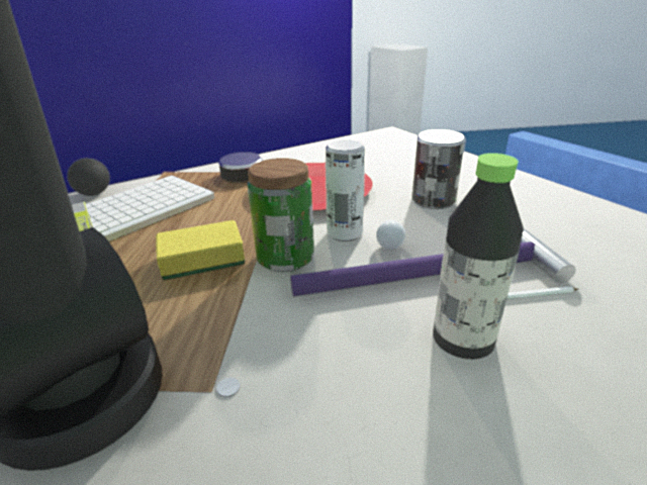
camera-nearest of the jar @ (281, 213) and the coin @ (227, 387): coin
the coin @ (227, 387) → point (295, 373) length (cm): 6.2
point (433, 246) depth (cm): 58.0
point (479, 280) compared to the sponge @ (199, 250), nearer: point (479, 280)
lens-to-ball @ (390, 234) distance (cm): 54.9
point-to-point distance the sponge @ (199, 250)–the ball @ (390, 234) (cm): 24.4
